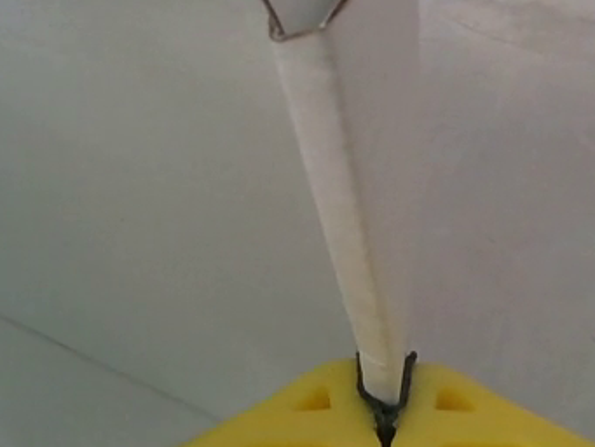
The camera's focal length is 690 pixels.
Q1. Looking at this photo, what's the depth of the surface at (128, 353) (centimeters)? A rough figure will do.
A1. About 18 cm from the camera.

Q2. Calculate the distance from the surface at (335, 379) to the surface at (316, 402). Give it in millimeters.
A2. 5 mm

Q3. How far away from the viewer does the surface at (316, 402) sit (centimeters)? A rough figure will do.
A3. The depth is 8 cm.

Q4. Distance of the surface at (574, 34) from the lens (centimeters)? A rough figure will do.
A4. About 20 cm.

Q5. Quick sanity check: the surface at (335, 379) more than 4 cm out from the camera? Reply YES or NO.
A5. YES

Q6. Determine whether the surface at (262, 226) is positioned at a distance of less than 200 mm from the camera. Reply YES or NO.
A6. YES

